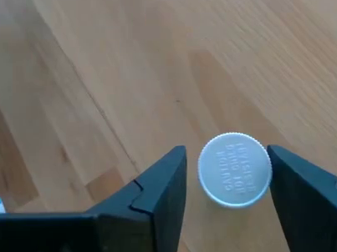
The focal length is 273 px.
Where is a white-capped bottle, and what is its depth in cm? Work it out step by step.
Position in the image: (233, 168)
Endpoints: (234, 132), (234, 207)
Size in the image = 207 - 132 = 75 px
True size ≈ 2.6 cm
Distance from the camera = focal length × true size / size in the image = 273 × 2.6 / 75 = 9.5 cm
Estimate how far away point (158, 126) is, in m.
0.166
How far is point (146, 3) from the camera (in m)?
0.202
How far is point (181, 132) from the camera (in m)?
0.164
